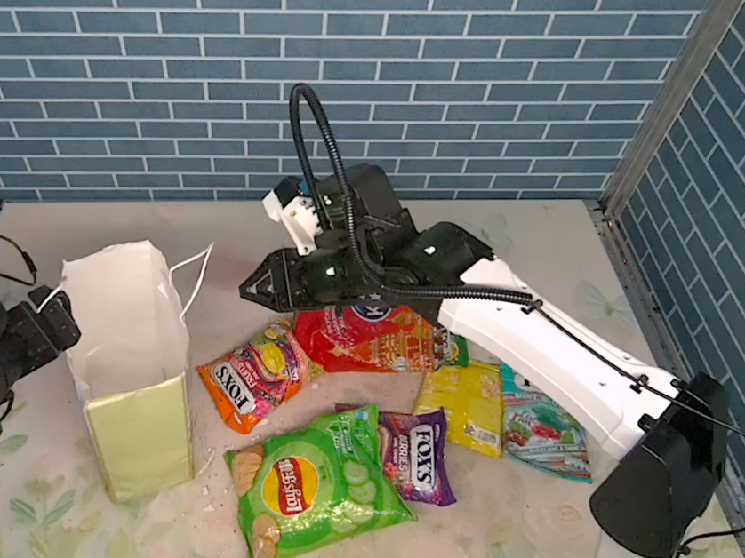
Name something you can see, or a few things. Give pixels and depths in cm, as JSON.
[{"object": "purple Fox's candy packet", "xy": [412, 444], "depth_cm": 88.4}]
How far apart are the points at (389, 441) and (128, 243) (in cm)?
43.9
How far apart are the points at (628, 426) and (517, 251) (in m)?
0.742
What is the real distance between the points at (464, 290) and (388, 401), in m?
0.464
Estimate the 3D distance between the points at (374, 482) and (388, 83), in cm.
62.7
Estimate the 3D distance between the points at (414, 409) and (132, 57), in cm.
69.3
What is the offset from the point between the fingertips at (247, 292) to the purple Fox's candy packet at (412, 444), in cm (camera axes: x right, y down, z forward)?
21.8, 21.0, 10.7
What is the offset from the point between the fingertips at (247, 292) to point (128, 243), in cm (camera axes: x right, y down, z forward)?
-15.2, -5.9, 4.9
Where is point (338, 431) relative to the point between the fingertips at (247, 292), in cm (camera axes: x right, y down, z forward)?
11.6, 18.7, 8.7
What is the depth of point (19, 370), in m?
0.625
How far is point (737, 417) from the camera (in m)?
0.949
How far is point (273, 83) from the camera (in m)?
1.069
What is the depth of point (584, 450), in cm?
91.0
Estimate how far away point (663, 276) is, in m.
1.128
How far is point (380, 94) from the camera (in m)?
1.085
